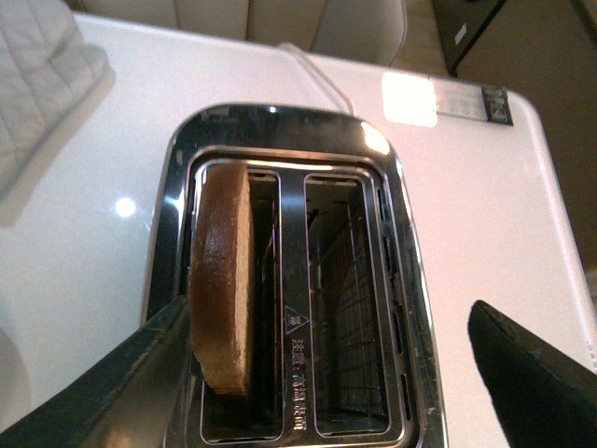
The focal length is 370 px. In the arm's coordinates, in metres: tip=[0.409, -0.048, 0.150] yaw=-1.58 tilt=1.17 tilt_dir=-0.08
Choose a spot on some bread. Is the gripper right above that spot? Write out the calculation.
Bread: at (224, 271)
Spot straight below the gripper: (273, 402)
Offset right in the picture: about -0.031 m
Offset up in the picture: about 0.035 m
Picture right, in the arm's axes = (cos(yaw), sin(yaw)) = (cos(-1.58), sin(-1.58)) = (-0.009, -1.000)
Picture up, in the arm's axes = (-sin(yaw), cos(yaw)) = (1.000, -0.009)
Move = offset right * picture right + offset up * picture up = -0.031 * (-0.009, -1.000) + 0.035 * (1.000, -0.009) = (0.035, 0.031) m
Target = tip + move = (0.409, -0.048) + (0.035, 0.031) = (0.444, -0.017) m
Length of the move = sqrt(0.035^2 + 0.031^2) = 0.047 m
Lined up (within 0.02 m)? 0.047 >= 0.02, so no
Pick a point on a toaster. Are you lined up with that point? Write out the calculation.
Toaster: at (410, 308)
Spot straight below the gripper: (273, 402)
Offset right in the picture: about 0.078 m
Offset up in the picture: about 0.055 m
Picture right, in the arm's axes = (cos(yaw), sin(yaw)) = (cos(-1.58), sin(-1.58)) = (-0.009, -1.000)
Picture up, in the arm's axes = (-sin(yaw), cos(yaw)) = (1.000, -0.009)
Move = offset right * picture right + offset up * picture up = 0.078 * (-0.009, -1.000) + 0.055 * (1.000, -0.009) = (0.054, -0.078) m
Target = tip + move = (0.409, -0.048) + (0.054, -0.078) = (0.463, -0.126) m
Length of the move = sqrt(0.054^2 + (-0.078)^2) = 0.095 m
Lined up (within 0.02 m)? 0.095 >= 0.02, so no
